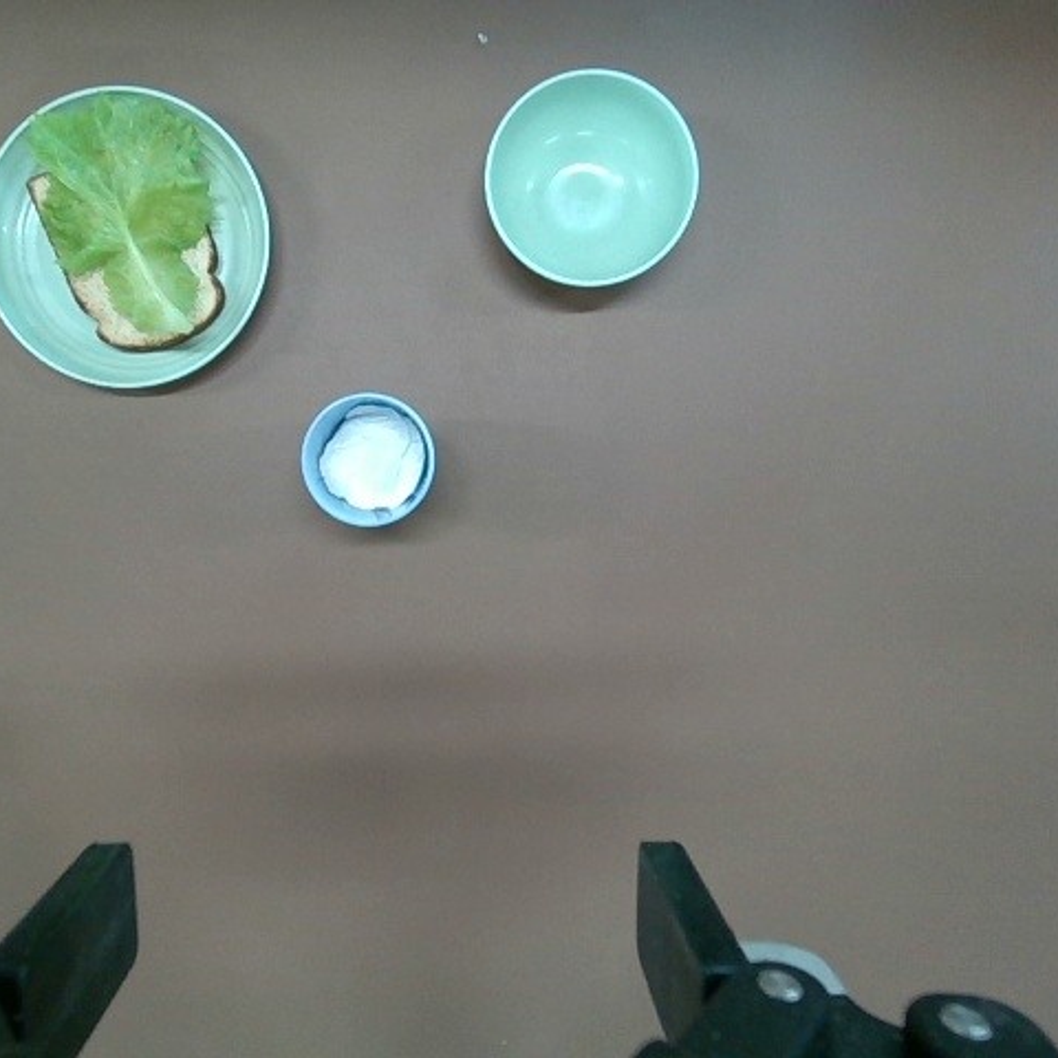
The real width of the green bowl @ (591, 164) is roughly 13.5 cm.
